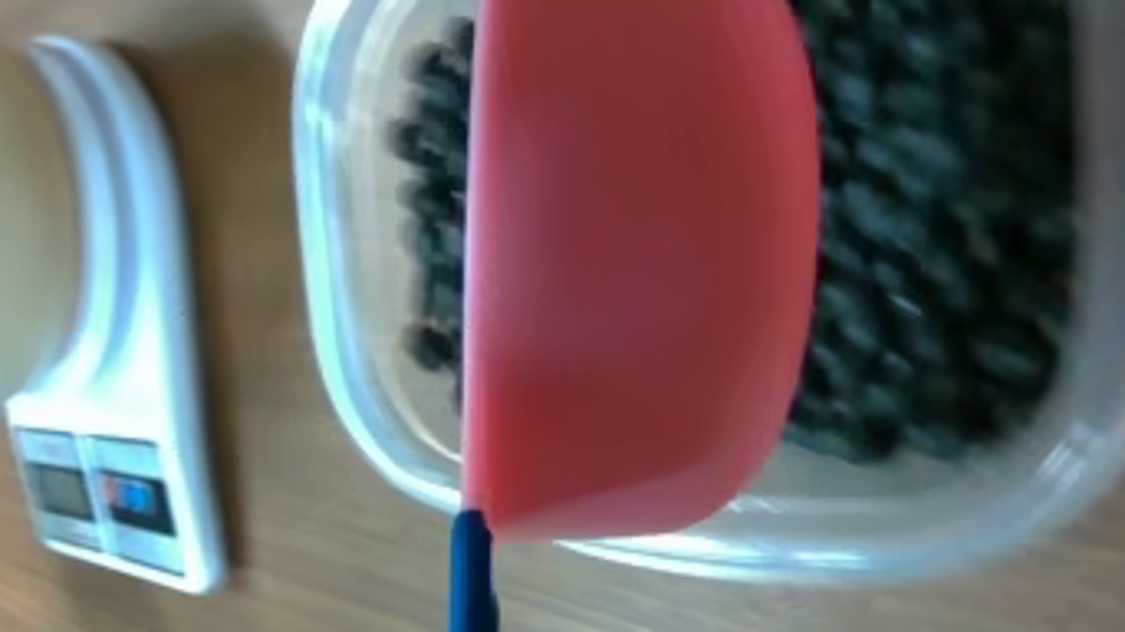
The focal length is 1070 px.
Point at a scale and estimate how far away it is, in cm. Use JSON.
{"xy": [110, 426], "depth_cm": 42.8}
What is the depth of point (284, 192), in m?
0.36
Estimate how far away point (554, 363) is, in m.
0.11
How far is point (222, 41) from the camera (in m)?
0.38
